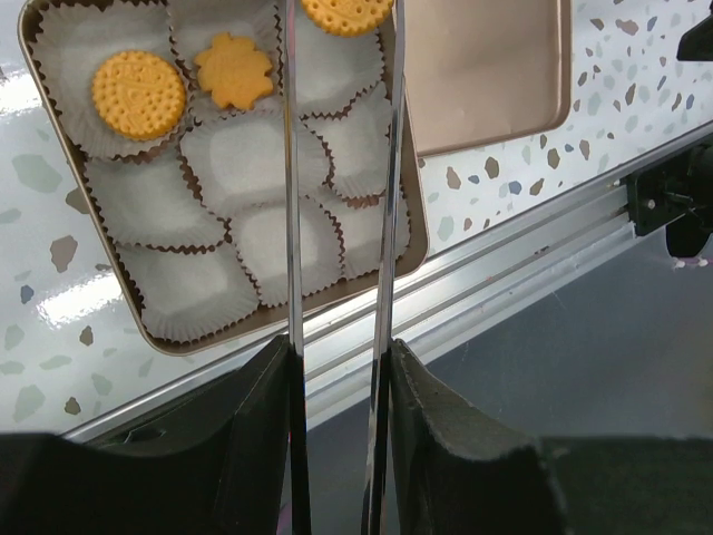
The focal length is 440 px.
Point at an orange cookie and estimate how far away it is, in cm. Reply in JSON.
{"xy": [137, 88], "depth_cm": 23.4}
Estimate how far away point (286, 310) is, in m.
0.29
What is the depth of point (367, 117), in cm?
28.6
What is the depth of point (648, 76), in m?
0.42
